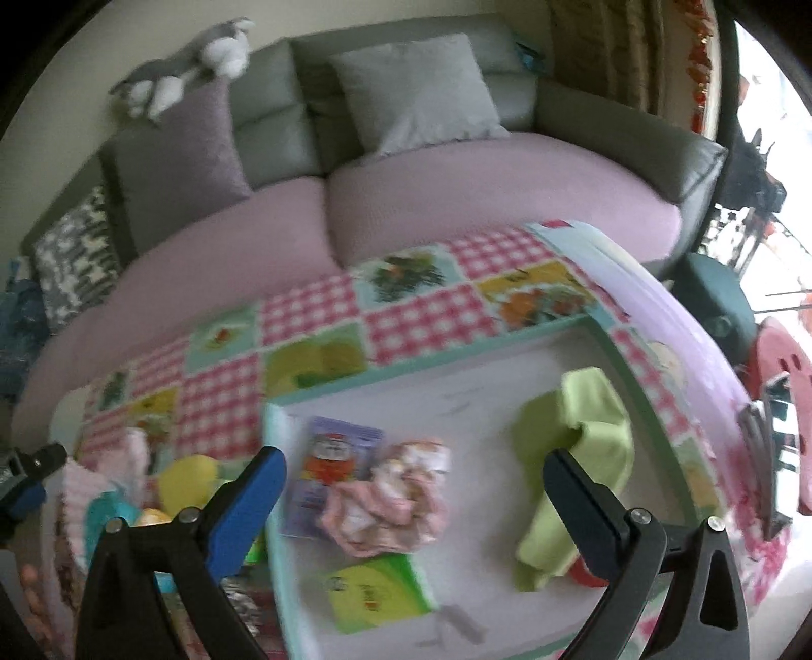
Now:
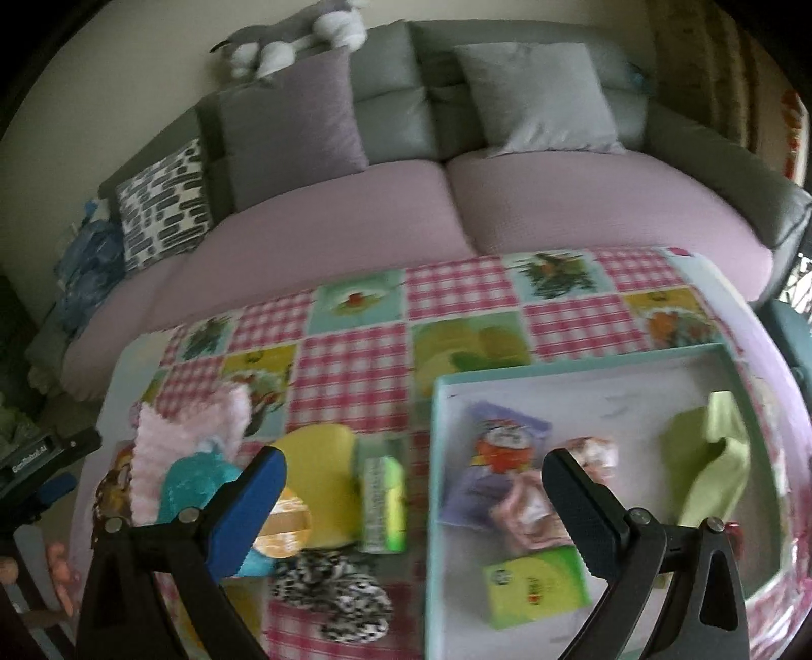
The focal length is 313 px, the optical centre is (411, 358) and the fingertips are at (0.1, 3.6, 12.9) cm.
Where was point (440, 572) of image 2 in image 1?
[291, 580]
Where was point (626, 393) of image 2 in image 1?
[468, 387]
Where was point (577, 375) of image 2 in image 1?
[413, 377]
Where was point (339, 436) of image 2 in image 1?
[202, 466]
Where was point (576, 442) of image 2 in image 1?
[396, 448]
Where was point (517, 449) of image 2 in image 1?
[341, 461]
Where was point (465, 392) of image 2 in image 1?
[300, 410]
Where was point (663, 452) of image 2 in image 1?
[513, 446]
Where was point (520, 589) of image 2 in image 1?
[356, 596]
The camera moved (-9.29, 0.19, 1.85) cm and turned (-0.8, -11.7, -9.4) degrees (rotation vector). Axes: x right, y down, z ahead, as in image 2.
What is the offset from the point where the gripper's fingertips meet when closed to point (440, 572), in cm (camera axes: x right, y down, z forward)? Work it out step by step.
Match in image 1: (291, 580)
Lens distortion: too large to triangulate
Depth by eye ≈ 17.6 cm
Right of the camera ≈ 1.9 cm
Down from the camera ≈ 14.5 cm
From the fingertips = (right, down, depth) - fingertips = (1.9, 14.5, 17.6) - (0.1, 3.6, 12.9) = (1.8, 10.9, 4.7) cm
Between the fingers? no
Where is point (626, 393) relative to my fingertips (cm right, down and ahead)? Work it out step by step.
Match in image 1: (468, 387)
Lens distortion: too large to triangulate
Depth by eye ≈ 22.3 cm
Right of the camera ≈ 18.5 cm
Down from the camera ≈ 2.9 cm
From the fingertips = (right, down, depth) - fingertips = (18.5, 2.9, 22.3) - (0.1, 3.6, 12.9) = (18.4, -0.7, 9.4) cm
Between the fingers? no
